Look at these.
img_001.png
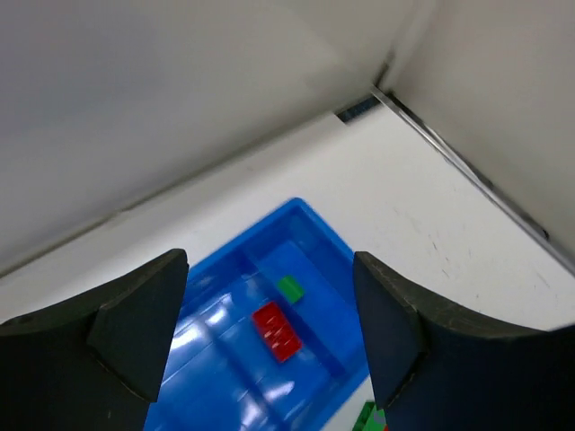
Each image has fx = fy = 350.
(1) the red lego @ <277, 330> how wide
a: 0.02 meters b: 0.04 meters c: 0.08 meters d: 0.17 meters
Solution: b
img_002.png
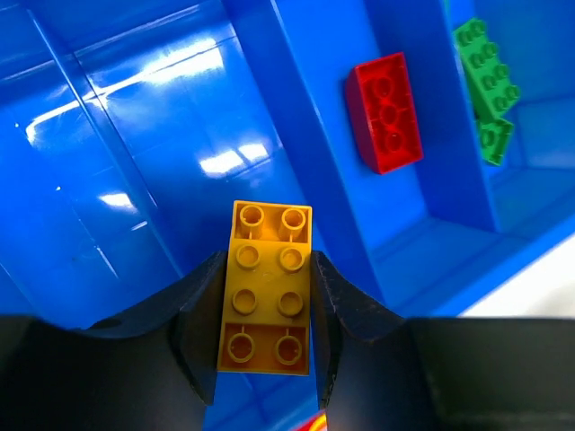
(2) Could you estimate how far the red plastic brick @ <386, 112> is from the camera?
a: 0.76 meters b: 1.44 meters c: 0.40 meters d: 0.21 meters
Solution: d
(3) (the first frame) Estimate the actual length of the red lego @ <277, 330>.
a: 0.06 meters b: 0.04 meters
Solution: a
